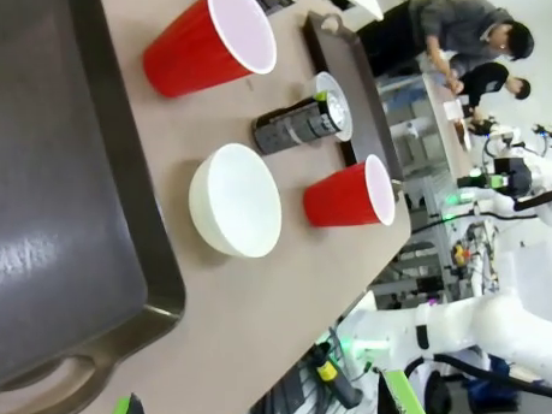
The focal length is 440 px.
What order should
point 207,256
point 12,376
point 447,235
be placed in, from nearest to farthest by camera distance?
point 12,376
point 207,256
point 447,235

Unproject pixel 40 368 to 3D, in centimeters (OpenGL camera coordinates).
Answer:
(-16.5, -11.4, -26.2)

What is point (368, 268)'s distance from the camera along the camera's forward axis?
76.3 cm

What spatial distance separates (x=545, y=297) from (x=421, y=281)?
115.6 centimetres

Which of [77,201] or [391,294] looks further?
[391,294]

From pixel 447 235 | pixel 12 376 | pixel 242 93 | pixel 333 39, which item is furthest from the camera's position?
pixel 447 235

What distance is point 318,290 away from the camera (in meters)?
0.603

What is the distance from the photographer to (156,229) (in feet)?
1.177

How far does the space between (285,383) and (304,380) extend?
0.094 metres

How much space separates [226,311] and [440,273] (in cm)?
216.6

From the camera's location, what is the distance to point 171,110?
0.434 meters

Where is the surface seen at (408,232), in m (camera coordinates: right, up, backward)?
(0.316, -0.059, -1.008)

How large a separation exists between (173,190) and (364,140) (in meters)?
0.540

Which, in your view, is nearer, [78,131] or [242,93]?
[78,131]

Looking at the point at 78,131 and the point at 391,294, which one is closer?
the point at 78,131

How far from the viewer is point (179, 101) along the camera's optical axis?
44.9 cm

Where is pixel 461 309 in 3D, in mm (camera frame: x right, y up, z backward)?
(405, -217, -873)

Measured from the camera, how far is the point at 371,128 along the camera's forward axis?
0.916 meters

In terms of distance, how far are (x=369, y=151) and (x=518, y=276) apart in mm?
2529

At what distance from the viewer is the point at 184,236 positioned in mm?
414

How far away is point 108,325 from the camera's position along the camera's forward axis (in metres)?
0.323

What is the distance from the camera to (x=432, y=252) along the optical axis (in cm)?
238.1

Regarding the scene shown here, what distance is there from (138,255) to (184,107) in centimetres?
17.6
